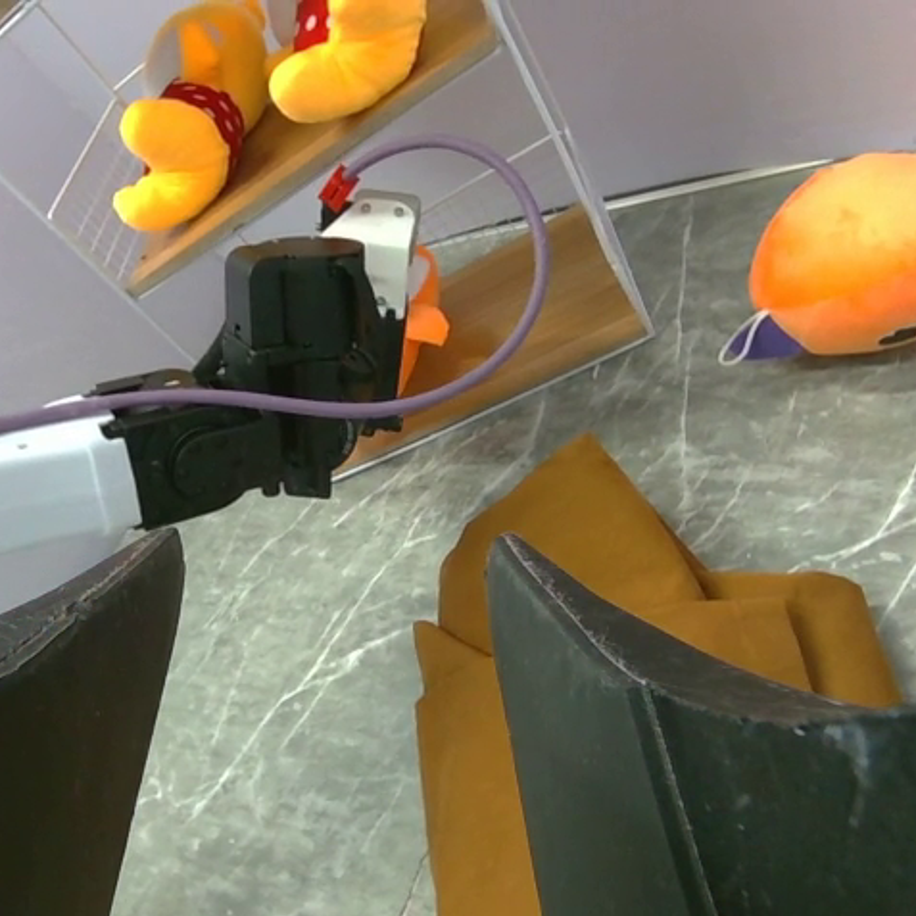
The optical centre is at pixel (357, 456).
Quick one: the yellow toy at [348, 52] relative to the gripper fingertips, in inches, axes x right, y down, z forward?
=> (0.1, -9.3, 10.0)
